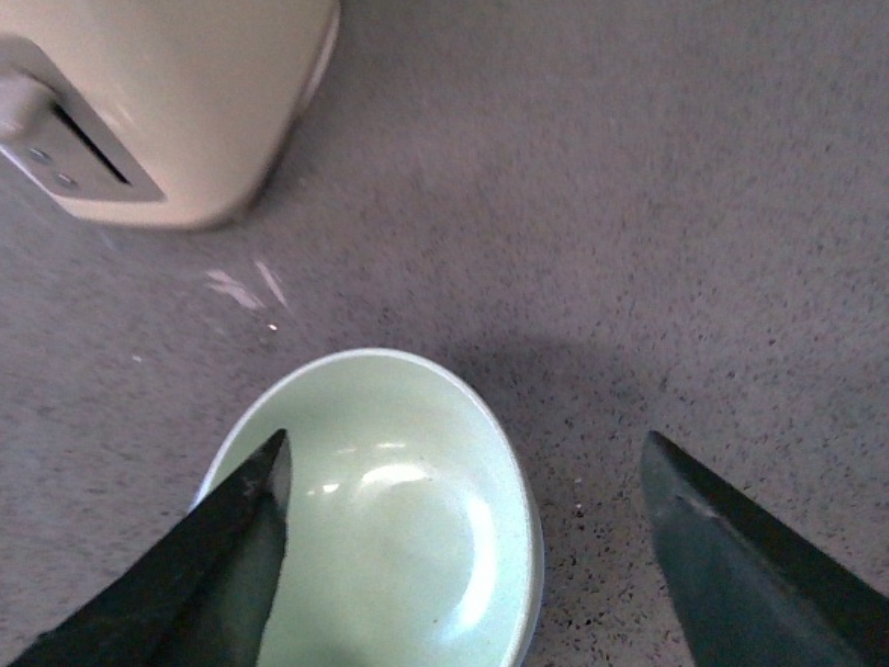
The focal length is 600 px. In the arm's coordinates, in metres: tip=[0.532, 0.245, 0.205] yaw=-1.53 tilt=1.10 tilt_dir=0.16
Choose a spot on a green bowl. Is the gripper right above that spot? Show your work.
Green bowl: pixel (413, 567)
Where the gripper would land: (514, 579)
Error right in the image ≈ -0.041 m
Error up in the image ≈ 0.007 m
Image right, in the arm's axes = (cos(yaw), sin(yaw)) = (cos(-1.53), sin(-1.53)) = (0.041, -0.999)
Image up, in the arm's axes = (-sin(yaw), cos(yaw)) = (0.999, 0.041)
Move = error right · image right + error up · image up = -0.041 · (0.041, -0.999) + 0.007 · (0.999, 0.041) = (0.005, 0.041) m
New position = tip + move = (0.532, 0.245) + (0.005, 0.041) = (0.537, 0.286) m
Length of the move = √(0.005² + 0.041²) = 0.041 m
Lined up (within 0.02 m)? 0.041 ≥ 0.02, so no
